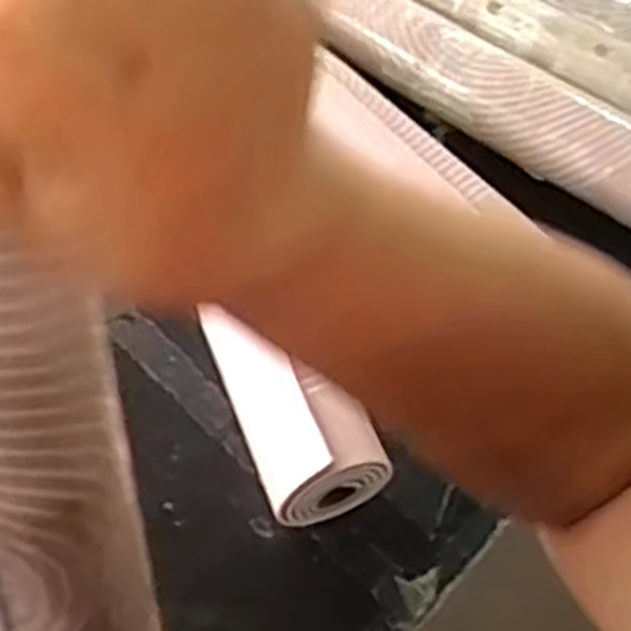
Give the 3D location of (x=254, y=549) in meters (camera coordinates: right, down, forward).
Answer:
(-0.039, 0.148, 0.623)

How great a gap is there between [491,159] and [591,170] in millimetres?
107

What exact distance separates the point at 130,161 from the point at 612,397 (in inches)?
7.47

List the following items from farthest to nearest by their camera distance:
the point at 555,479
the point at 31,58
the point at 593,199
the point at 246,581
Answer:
the point at 593,199 > the point at 246,581 > the point at 555,479 > the point at 31,58

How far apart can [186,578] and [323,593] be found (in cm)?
8.6

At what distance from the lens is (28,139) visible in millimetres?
177

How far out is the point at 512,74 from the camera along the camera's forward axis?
826 mm

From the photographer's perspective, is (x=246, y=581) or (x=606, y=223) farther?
(x=606, y=223)

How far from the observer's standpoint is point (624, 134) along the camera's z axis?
0.783 meters

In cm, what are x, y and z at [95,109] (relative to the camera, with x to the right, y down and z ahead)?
(-4.2, -3.9, 17.8)

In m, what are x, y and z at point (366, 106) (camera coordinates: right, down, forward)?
(0.042, -0.172, 0.765)

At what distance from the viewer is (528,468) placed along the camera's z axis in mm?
319

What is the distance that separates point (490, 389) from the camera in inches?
12.19

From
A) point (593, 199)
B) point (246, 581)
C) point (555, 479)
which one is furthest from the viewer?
point (593, 199)

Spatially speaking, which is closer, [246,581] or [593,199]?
[246,581]

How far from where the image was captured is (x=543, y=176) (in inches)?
32.58

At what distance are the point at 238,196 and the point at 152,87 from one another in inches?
1.22

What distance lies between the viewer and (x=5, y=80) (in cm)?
17.1

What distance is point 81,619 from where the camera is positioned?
35.6 centimetres

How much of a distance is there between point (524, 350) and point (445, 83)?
1.877 ft

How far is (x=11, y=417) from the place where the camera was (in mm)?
281

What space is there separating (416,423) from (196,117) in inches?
6.52

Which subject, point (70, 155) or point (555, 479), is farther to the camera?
point (555, 479)
